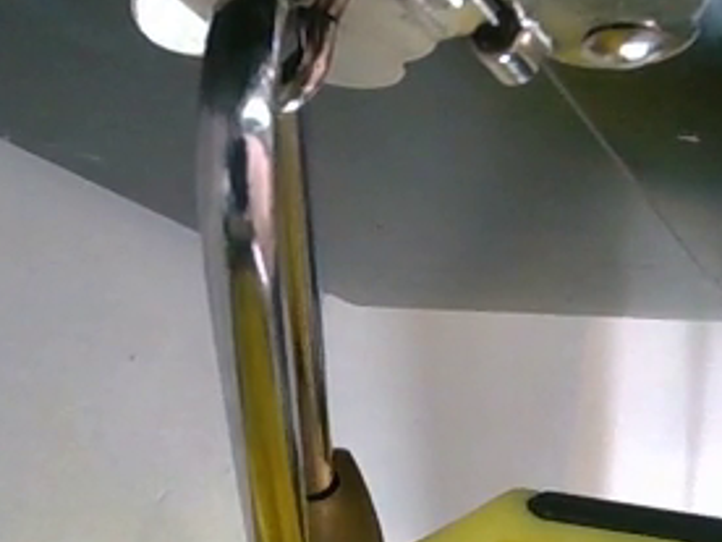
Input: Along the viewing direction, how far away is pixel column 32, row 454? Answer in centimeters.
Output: approximately 13.9 cm
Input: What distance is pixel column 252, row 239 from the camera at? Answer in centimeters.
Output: approximately 6.6 cm
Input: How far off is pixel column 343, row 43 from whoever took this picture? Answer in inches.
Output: approximately 2.8 in
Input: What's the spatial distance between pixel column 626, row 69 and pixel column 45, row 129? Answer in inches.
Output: approximately 2.8 in
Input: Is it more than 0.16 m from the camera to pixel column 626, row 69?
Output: no
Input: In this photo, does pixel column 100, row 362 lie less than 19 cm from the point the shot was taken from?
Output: yes
